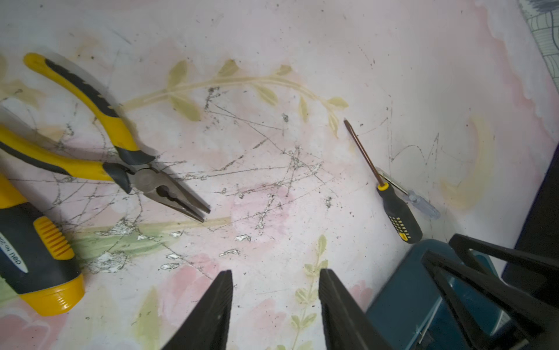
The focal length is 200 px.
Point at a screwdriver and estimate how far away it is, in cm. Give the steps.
Location: (396, 209)
Edges: (344, 118), (415, 242)
Size in pixels = sqrt((415 - 344)^2 + (242 - 118)^2) = 143 px
True size: about 18.7 cm
Depth = focal length * true size / size in pixels = 200 * 18.7 / 143 = 26.2 cm
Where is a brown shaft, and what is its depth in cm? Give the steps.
Location: (348, 125)
Edges: (345, 119), (382, 185)
Size in pixels = sqrt((382 - 345)^2 + (185 - 119)^2) = 76 px
True size: about 10.0 cm
Depth = focal length * true size / size in pixels = 200 * 10.0 / 76 = 26.3 cm
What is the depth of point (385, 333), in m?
0.251
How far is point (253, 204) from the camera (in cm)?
21.2
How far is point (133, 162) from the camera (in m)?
0.159
